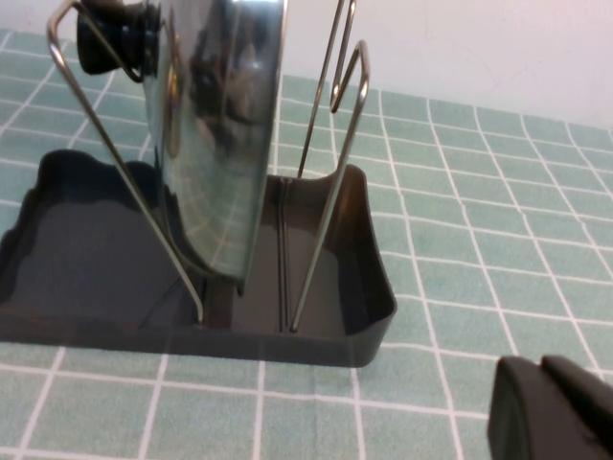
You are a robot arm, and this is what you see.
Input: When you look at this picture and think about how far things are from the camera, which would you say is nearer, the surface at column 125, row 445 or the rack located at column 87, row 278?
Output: surface at column 125, row 445
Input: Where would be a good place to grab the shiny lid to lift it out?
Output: By its black knob
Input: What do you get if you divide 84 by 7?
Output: Dividing 84 by 7 gives 12.
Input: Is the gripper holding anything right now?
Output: No, nothing that can be seen
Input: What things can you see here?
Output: A shiny lid with a black knob, a dark tray-like rack with metal wire supports, a green tiled surface, a pale wall and part of a dark gripper.
